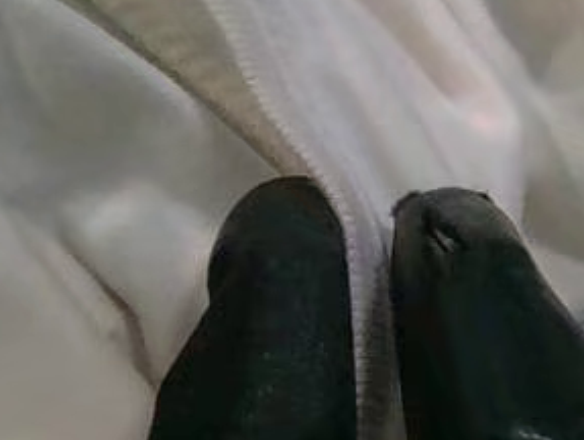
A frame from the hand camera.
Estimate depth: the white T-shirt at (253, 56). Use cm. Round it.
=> 10 cm
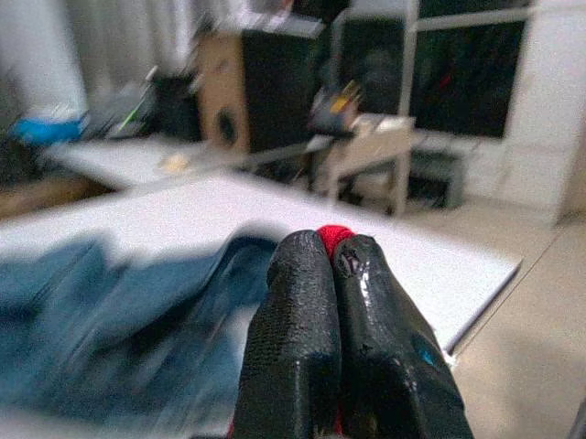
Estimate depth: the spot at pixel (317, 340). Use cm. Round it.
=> 6 cm
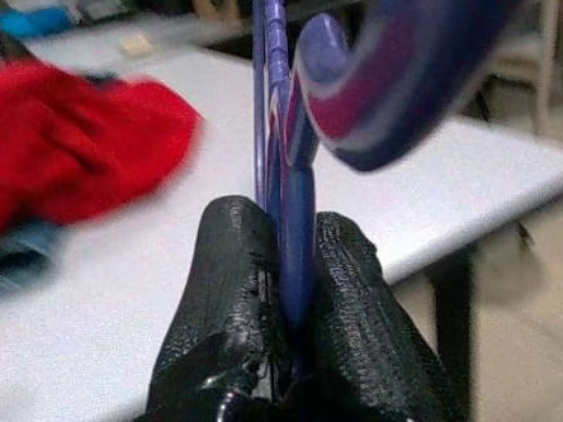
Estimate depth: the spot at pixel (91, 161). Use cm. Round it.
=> 39 cm
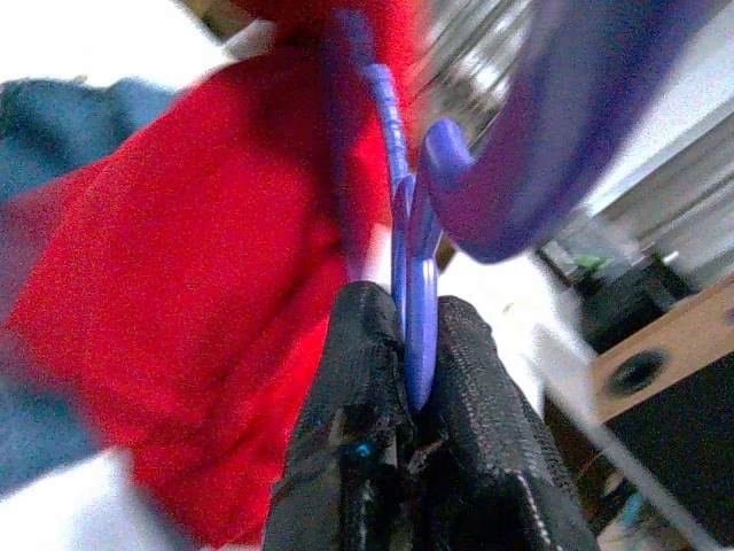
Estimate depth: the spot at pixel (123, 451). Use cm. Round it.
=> 25 cm
